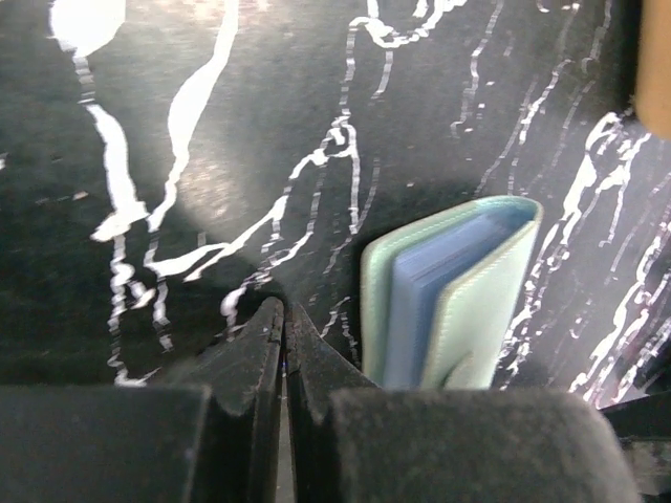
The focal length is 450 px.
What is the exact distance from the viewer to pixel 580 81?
192mm

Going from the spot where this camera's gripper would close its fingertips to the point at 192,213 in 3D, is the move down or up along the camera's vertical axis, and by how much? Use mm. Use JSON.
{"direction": "up", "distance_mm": 29}

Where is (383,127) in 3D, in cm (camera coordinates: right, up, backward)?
(1.4, 3.9, -14.4)

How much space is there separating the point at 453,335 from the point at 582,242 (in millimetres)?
138

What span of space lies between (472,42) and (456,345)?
10.2 centimetres

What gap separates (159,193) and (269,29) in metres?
0.049

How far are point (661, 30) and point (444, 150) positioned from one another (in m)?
0.106

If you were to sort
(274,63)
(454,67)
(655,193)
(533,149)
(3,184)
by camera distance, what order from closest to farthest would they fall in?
1. (3,184)
2. (274,63)
3. (454,67)
4. (533,149)
5. (655,193)

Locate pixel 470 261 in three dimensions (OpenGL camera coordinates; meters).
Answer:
(0.046, -0.004, -0.163)

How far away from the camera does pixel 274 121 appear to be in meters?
0.121

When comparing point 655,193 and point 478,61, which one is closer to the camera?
point 478,61

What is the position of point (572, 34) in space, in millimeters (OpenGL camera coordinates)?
(88, 81, -177)

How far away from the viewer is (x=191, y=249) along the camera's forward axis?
0.122m

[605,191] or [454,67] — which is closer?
[454,67]

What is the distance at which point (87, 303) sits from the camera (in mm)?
111

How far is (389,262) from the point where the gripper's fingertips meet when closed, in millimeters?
41

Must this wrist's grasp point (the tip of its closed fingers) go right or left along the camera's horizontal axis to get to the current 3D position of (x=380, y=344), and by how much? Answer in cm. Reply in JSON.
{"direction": "right", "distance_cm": 3.4}

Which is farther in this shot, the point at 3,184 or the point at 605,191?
the point at 605,191

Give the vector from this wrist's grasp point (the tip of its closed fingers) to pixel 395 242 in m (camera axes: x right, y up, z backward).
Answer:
(0.038, 0.022, -0.013)

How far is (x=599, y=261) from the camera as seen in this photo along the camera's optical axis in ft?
0.927

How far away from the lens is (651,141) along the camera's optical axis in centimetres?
25.3

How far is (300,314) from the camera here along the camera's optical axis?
13.0cm

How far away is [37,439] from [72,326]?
95 millimetres

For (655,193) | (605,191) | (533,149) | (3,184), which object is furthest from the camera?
(655,193)

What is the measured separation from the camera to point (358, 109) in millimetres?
135

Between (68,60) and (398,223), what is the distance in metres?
0.114

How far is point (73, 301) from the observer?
4.27 inches
